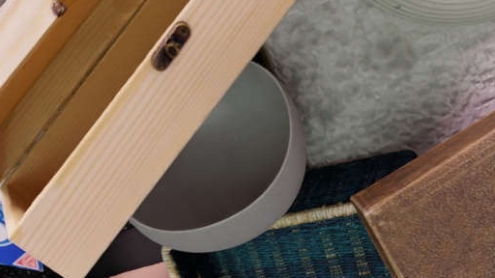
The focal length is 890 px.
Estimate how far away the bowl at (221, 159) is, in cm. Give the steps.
Endpoints: (276, 77), (151, 240)
Physical size ≈ 13.9 cm
Apparent size = √((276 - 151)² + (240 - 77)²) = 205 px
Depth = focal length · physical size / apparent size = 890 · 13.9 / 205 = 60.3 cm
